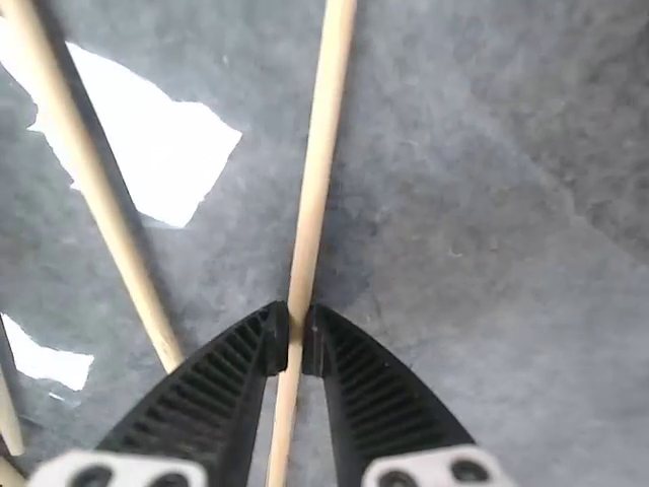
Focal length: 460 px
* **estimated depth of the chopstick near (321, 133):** 0.099m.
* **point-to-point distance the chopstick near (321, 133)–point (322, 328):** 0.046m.
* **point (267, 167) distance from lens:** 0.107m.
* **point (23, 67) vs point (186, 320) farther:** Point (186, 320).
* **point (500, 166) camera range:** 0.107m.
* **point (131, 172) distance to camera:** 0.107m.
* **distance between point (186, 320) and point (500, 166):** 0.091m.
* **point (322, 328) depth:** 0.110m.
